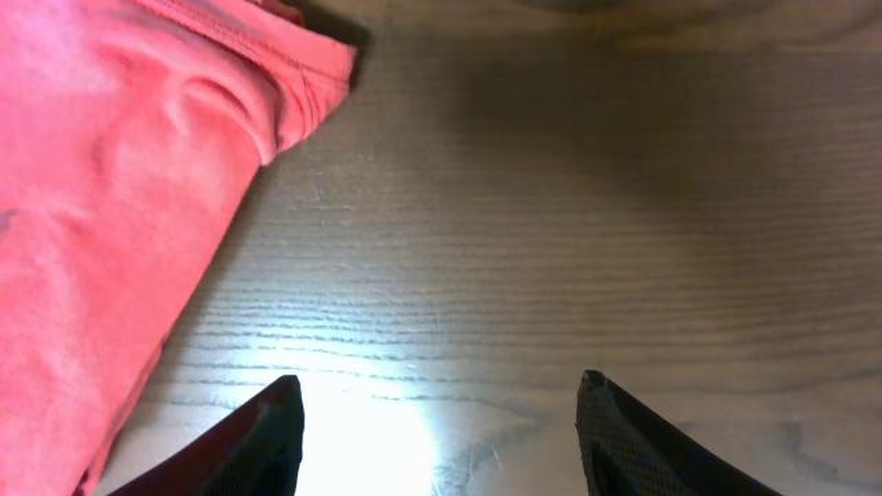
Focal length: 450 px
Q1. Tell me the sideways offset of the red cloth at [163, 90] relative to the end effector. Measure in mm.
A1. 109 mm left

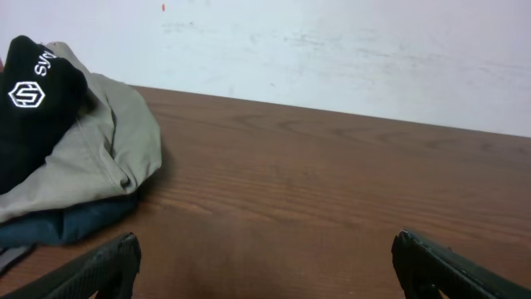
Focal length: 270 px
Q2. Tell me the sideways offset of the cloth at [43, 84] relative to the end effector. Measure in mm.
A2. 188 mm left

